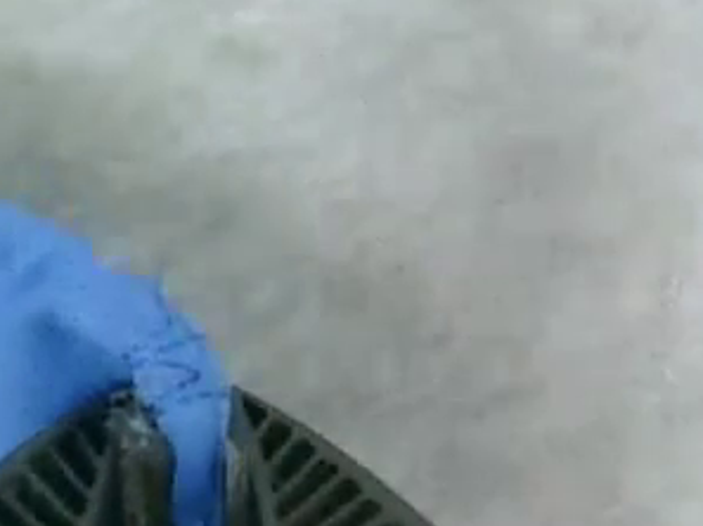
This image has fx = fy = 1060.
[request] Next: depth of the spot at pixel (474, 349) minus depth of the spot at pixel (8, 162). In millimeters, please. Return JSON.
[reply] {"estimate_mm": 36}
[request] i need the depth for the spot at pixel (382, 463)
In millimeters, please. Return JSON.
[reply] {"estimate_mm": 212}
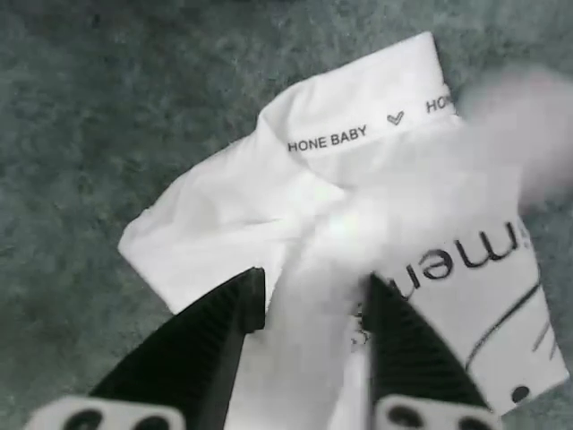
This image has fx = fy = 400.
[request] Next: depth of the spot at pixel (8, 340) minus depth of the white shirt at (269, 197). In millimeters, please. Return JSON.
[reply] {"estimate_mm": 35}
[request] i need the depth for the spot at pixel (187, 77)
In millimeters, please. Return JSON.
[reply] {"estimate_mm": 143}
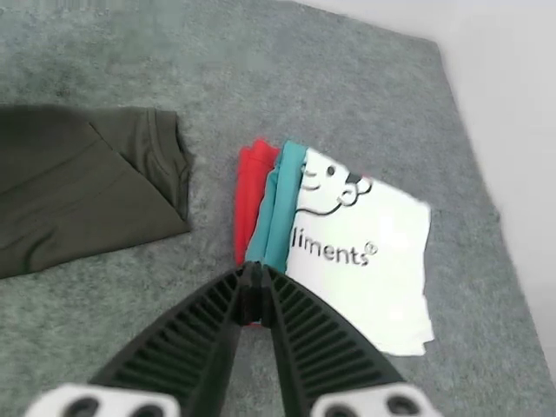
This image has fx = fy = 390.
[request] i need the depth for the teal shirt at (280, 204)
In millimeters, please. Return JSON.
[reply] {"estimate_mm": 353}
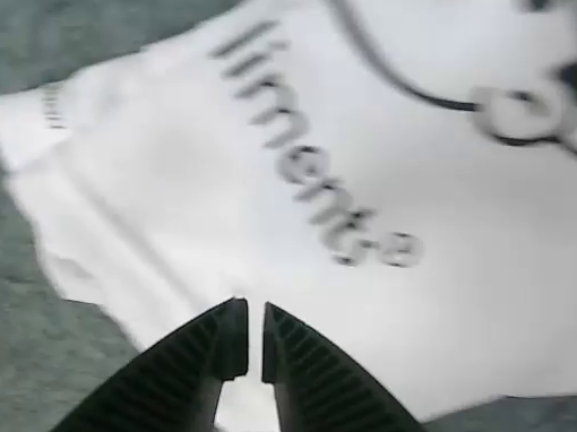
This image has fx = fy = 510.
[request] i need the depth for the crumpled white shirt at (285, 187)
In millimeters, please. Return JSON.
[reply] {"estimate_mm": 176}
